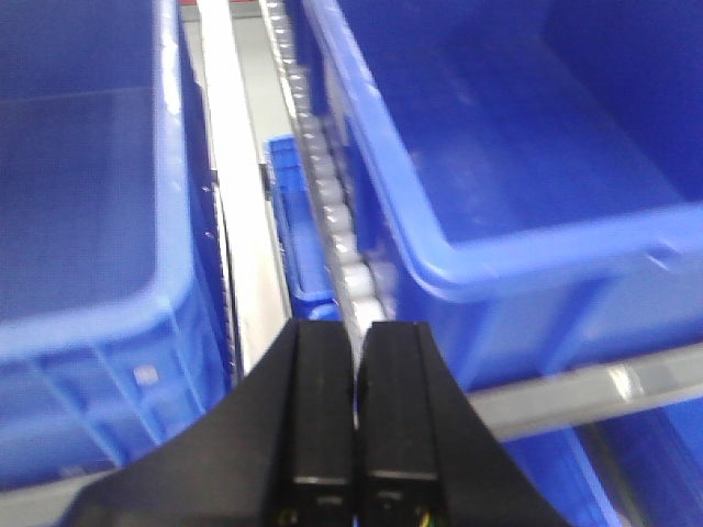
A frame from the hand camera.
Going by depth from the camera, is the white rail at <236, 209> the nearer one relative to the crates at <516, 166>?
(A) No
(B) Yes

B

For this image, determine the depth of the point at <368, 156>.
(A) 0.29 meters
(B) 0.19 meters

A

Can you tell me which is farther away, the point at <577, 92> or the point at <569, 221>?
(A) the point at <577, 92>
(B) the point at <569, 221>

A

Distance of the point at <129, 200> from the lens?
(A) 0.49 meters
(B) 0.85 meters

A

The point at <151, 130> is how far from the camera?
(A) 0.55 meters
(B) 0.27 meters
(C) 1.12 meters
(D) 0.13 meters

A

Is it more than 1 meter from the camera to the point at <255, 179>?
(A) No
(B) Yes

A

How far off is the point at <275, 371> from whoever took this picture?
(A) 0.28 meters
(B) 0.10 meters
(C) 0.17 meters

B

